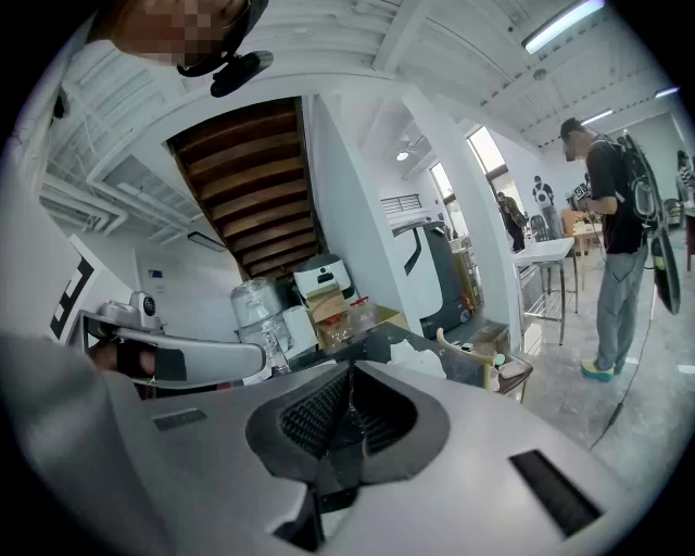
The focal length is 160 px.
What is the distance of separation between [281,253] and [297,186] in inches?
45.80

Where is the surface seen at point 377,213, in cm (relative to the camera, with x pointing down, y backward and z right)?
(-42.6, -100.0, 16.5)

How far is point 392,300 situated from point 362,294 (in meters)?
0.678

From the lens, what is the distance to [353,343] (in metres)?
0.648

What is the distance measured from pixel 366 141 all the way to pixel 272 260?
5.046 metres

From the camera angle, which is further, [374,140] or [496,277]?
[374,140]

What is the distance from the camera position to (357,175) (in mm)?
982

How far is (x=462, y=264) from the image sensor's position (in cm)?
144.7

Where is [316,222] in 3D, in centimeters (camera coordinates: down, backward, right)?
(-83.3, -226.0, -50.4)

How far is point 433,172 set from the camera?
5.545m

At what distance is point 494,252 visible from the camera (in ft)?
3.416

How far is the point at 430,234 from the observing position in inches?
53.89

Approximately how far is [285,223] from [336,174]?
1179mm

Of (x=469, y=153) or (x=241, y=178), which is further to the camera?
(x=241, y=178)

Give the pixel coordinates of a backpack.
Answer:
(643, 197)

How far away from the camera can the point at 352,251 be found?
63.05 inches

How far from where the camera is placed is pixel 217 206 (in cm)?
154.4
